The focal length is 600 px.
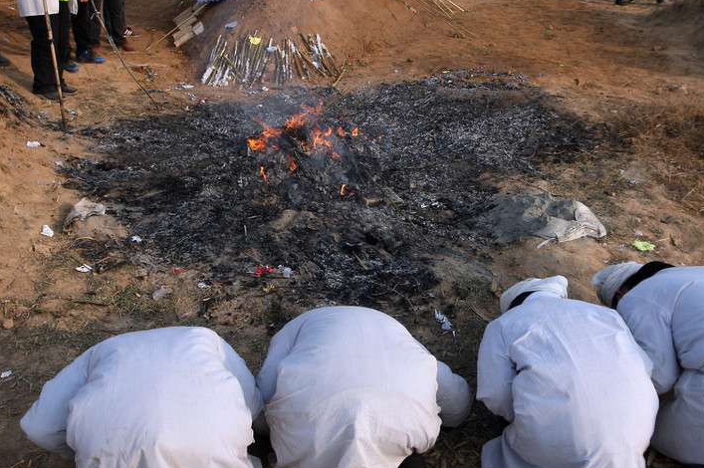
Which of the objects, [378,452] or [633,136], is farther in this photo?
[633,136]

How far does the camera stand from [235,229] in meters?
4.09

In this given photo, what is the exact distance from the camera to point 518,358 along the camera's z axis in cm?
218

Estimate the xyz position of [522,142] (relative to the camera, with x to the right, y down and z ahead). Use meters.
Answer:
(1.60, -0.85, 5.49)

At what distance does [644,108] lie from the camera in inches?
236

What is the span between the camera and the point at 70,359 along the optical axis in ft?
10.1

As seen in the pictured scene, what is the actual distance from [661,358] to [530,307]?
1.74ft

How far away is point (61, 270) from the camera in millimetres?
3756

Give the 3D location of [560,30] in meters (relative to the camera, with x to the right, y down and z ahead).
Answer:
(3.42, -3.34, 9.55)

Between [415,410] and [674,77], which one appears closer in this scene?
[415,410]

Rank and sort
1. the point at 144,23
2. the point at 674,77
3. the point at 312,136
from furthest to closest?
1. the point at 144,23
2. the point at 674,77
3. the point at 312,136

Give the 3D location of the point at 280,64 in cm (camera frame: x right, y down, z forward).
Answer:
(-85, -207, 737)

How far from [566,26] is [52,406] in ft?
32.2

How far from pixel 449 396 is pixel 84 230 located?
2775mm

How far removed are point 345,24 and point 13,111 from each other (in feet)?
13.8

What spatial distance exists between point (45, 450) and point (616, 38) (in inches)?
370

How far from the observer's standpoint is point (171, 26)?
8.75m

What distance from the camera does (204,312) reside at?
340 centimetres

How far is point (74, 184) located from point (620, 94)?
18.5ft

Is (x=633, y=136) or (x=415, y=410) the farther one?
(x=633, y=136)

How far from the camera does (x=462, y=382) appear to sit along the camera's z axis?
2.53 meters

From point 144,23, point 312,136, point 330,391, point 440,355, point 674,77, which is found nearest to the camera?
point 330,391

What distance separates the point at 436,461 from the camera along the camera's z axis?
2.55 m
